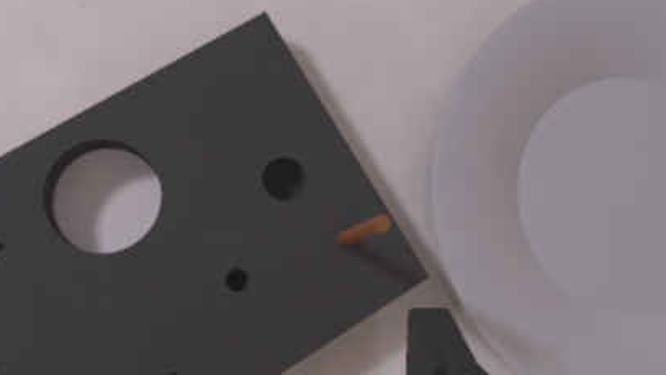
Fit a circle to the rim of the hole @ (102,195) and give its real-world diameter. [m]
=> 0.034 meters
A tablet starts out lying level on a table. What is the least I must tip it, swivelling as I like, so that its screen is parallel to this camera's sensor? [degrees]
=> 12 deg
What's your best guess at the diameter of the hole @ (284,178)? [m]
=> 0.013 meters
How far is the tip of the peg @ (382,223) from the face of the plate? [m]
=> 0.054 meters
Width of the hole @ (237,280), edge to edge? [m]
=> 0.007 meters
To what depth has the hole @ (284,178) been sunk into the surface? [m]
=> 0.010 meters
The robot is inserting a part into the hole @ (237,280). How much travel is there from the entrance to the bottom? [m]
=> 0.006 meters
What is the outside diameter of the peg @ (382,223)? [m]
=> 0.004 meters
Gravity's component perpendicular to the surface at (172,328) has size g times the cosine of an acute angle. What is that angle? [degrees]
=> 0 deg
